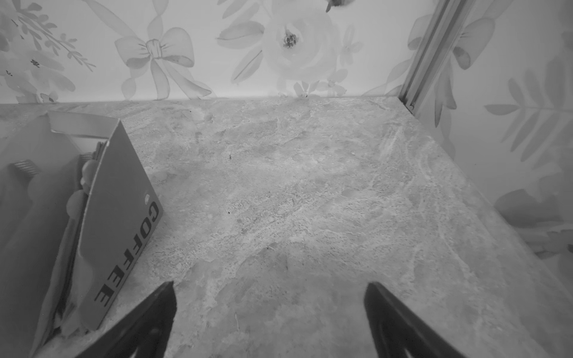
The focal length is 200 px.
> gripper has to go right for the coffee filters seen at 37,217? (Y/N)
N
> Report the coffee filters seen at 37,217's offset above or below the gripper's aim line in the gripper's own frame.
Approximately 1.1 centimetres up.
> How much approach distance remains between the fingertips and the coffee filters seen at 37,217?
4.2 centimetres forward.
